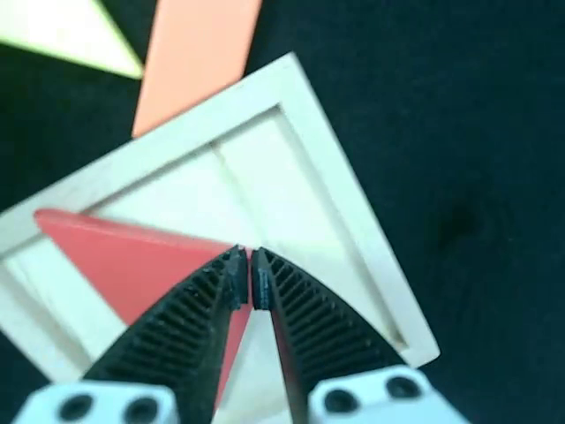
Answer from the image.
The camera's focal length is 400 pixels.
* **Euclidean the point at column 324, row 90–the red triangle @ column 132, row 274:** 0.09 m.
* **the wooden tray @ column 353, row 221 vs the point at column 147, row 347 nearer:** The point at column 147, row 347.
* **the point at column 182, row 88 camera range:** 0.12 m.
